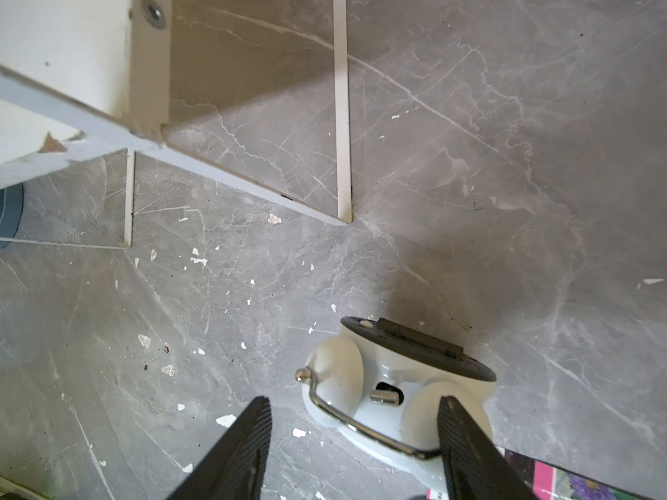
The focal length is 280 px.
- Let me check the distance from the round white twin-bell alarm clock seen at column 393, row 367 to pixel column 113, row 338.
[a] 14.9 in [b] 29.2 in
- a
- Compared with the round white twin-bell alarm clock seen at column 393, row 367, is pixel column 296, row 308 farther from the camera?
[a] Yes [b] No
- a
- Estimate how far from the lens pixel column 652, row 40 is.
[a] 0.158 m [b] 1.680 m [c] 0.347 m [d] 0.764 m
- a
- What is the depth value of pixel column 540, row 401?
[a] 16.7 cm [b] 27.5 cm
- a
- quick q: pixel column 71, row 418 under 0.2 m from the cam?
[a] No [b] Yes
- a
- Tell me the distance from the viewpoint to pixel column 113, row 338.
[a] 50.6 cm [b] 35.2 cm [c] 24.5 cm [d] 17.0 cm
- b
